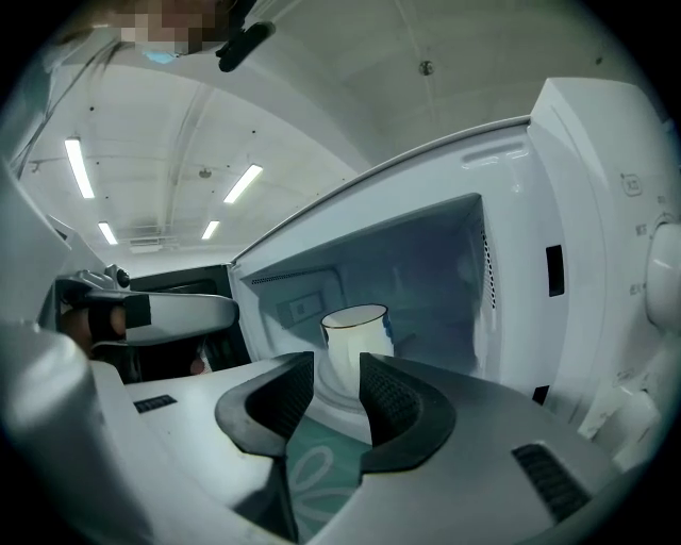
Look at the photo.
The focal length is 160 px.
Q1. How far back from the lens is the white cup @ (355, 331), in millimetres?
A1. 142 mm.

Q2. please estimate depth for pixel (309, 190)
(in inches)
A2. 175.5 in.

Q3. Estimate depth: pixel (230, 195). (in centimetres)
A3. 247.8 cm.

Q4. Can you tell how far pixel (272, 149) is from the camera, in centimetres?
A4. 261.3 cm.

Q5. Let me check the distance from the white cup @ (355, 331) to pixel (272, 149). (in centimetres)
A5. 376.3 cm.

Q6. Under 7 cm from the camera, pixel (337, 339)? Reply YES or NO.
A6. NO.

